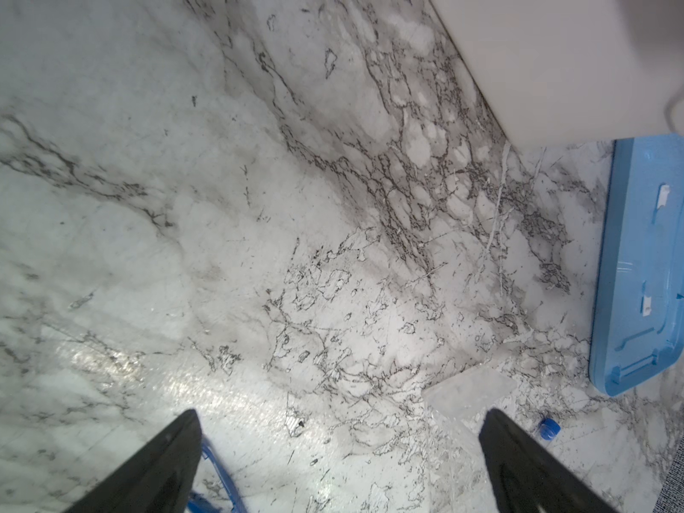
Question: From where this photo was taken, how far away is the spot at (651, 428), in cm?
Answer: Maybe 49 cm.

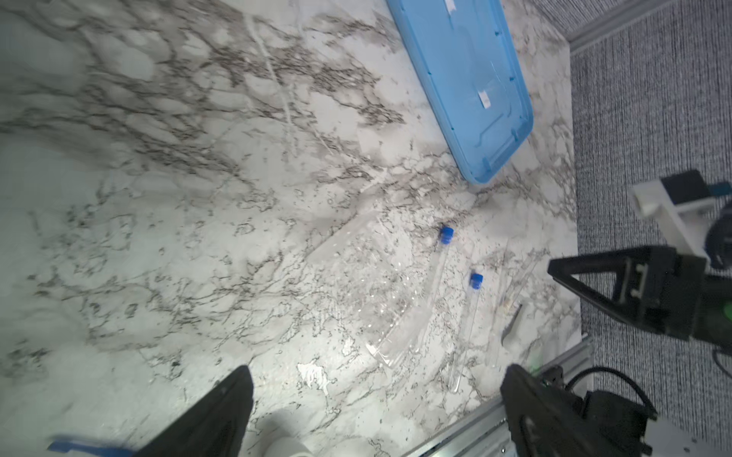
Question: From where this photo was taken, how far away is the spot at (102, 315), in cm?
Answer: Maybe 17 cm.

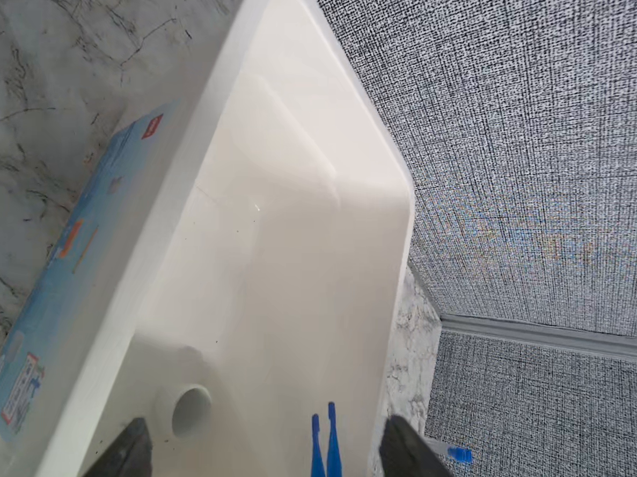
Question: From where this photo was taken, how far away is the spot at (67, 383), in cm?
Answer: Maybe 11 cm.

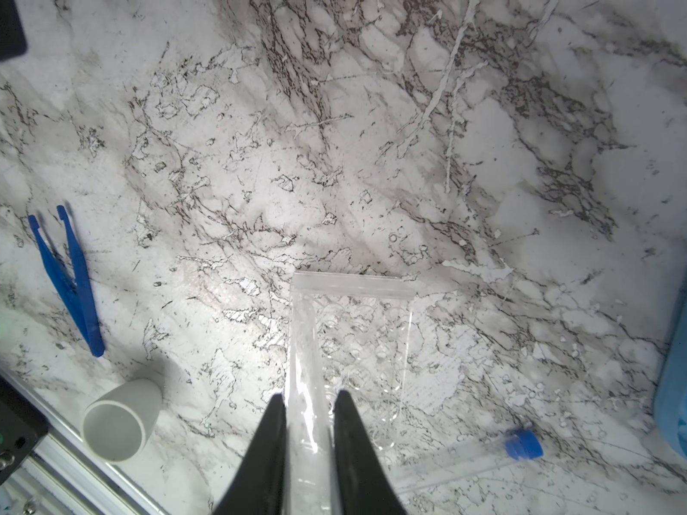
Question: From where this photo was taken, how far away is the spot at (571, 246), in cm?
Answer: Maybe 22 cm.

